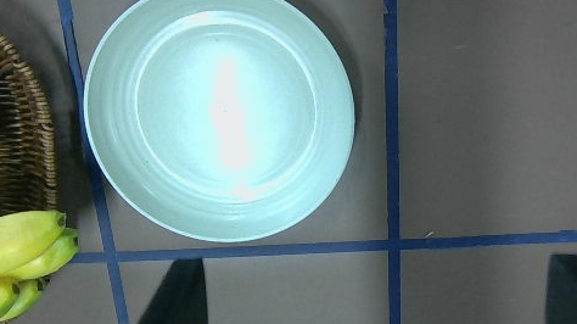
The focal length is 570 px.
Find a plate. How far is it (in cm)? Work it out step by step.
Position in the image: (220, 106)
Endpoints: (84, 111), (353, 111)
Apparent span = 353 - 84 = 269 px
Physical span ≈ 19.4 cm
Distance from the camera = focal length * physical span / apparent span = 570 * 19.4 / 269 = 41.1 cm
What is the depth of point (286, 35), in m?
0.405
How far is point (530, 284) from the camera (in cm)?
48.6
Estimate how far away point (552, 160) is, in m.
0.449
